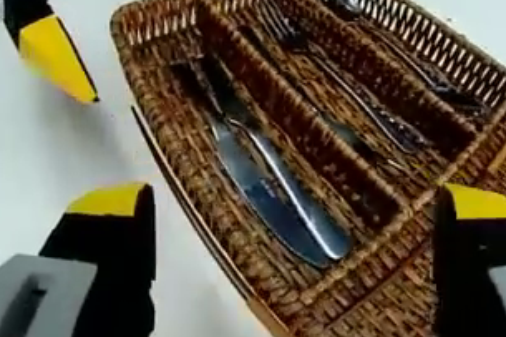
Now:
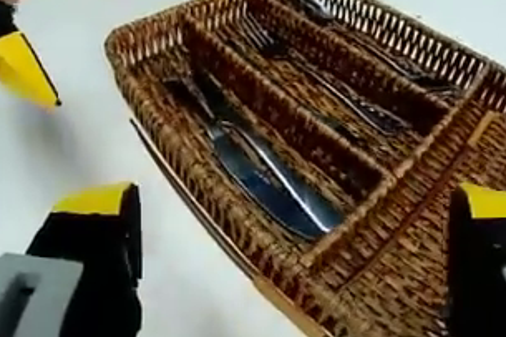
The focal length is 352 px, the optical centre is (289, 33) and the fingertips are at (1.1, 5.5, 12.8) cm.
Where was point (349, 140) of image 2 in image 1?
[367, 161]
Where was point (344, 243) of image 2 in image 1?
[348, 274]
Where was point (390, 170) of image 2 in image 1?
[408, 200]
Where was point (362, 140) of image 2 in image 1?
[380, 157]
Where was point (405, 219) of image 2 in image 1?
[415, 249]
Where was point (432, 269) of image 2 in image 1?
[434, 305]
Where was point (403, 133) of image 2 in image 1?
[423, 151]
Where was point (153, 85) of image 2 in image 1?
[159, 69]
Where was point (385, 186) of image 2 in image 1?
[401, 220]
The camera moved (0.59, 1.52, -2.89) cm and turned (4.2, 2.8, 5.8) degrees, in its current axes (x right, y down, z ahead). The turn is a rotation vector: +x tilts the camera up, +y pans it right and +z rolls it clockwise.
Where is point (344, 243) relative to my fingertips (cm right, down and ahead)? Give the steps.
Match in image 1: (348, 274)
Lens distortion: too large to triangulate
Estimated depth ≈ 17.8 cm
Right of the camera ≈ 3.2 cm
Down from the camera ≈ 12.3 cm
Offset = (right, down, depth) − fingertips = (3.2, 12.3, 17.8) − (1.1, 5.5, 12.8) = (2.1, 6.8, 5.0) cm
Between the fingers? no
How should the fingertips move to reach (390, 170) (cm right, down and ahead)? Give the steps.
Match in image 1: (408, 200)
Lens distortion: too large to triangulate
Estimated depth ≈ 23.8 cm
Right of the camera ≈ 7.4 cm
Down from the camera ≈ 10.1 cm
Offset = (right, down, depth) − fingertips = (7.4, 10.1, 23.8) − (1.1, 5.5, 12.8) = (6.3, 4.6, 11.0) cm
Between the fingers? no
